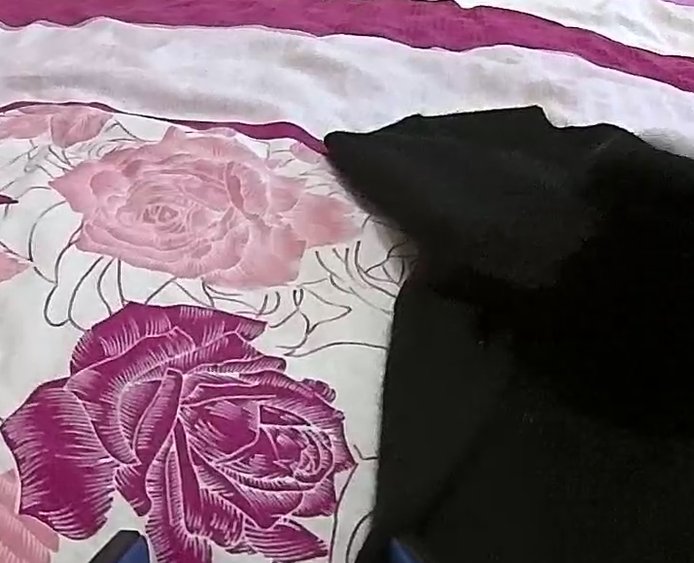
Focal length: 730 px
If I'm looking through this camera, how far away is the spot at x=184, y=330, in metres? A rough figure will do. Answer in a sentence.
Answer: The z-distance from the camera to the spot at x=184, y=330 is 0.22 m.
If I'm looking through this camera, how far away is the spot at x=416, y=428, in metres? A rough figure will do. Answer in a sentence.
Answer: The z-distance from the camera to the spot at x=416, y=428 is 0.18 m.
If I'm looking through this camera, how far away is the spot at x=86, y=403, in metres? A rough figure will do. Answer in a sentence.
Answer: The z-distance from the camera to the spot at x=86, y=403 is 0.19 m.
